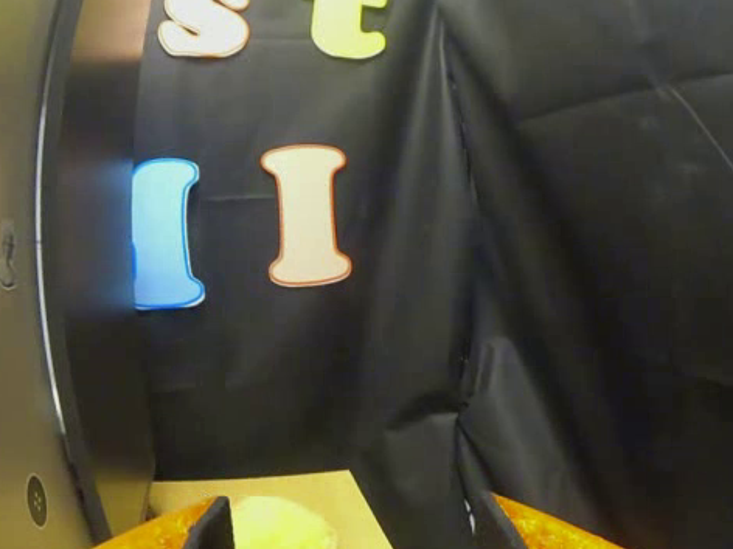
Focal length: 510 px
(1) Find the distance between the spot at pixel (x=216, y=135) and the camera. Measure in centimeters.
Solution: 87.5 cm
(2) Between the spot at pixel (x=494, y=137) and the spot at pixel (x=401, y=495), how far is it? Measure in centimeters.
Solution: 83.9 cm
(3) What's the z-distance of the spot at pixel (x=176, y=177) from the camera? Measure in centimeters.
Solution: 81.4 cm
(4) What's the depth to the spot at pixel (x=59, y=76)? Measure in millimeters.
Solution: 296 mm
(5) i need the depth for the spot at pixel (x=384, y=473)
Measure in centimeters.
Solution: 96.5 cm
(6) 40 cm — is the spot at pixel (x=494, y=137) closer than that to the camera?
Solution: No
